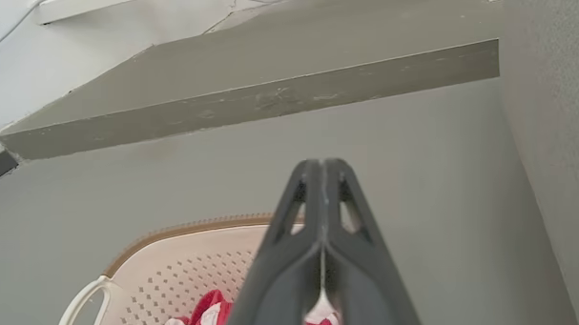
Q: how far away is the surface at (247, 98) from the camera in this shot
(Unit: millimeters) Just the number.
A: 820
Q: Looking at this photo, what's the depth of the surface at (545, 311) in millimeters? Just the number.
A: 463
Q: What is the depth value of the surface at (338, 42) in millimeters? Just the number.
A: 822
